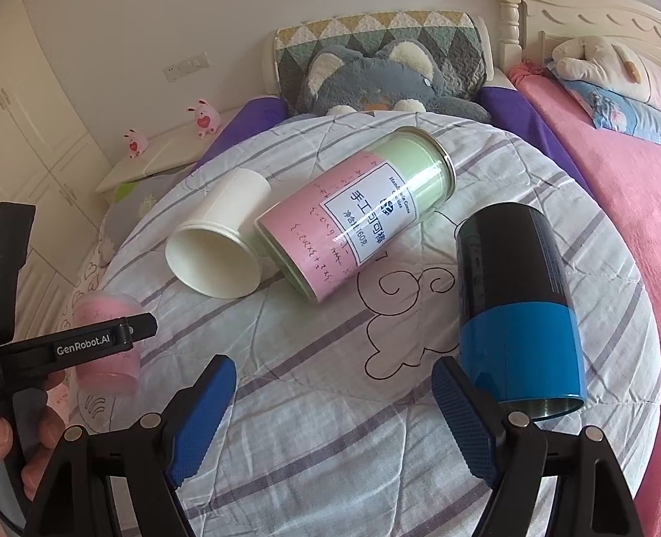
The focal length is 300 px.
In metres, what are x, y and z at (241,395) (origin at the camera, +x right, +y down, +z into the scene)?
(-0.057, 0.081, 0.173)

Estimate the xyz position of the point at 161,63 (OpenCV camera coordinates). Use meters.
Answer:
(-0.784, -0.971, 0.982)

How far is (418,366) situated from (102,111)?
199.7cm

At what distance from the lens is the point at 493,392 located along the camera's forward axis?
9.6 centimetres

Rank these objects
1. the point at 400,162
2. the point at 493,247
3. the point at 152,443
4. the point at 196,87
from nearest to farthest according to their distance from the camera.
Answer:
the point at 152,443, the point at 493,247, the point at 400,162, the point at 196,87

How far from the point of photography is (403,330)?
17.7 centimetres

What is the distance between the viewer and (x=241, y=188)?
0.219 meters

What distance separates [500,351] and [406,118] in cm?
31.8

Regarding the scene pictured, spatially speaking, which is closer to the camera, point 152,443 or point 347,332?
point 152,443

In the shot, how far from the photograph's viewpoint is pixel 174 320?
220 mm

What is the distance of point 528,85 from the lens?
2.182ft

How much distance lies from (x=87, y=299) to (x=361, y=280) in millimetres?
217

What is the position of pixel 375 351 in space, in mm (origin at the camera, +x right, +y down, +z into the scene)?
(27, 49, 173)

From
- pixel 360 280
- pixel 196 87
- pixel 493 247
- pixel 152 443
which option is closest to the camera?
pixel 152 443

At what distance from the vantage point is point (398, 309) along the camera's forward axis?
18.6 centimetres

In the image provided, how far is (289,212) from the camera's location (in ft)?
0.550

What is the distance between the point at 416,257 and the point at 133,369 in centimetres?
22.7

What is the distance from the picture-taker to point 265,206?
22.7 centimetres

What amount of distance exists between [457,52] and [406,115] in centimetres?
63.3

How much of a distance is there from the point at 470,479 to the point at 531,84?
1.069 meters

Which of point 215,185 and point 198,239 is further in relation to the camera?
point 215,185

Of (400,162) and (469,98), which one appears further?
(469,98)

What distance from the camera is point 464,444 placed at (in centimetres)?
7.7
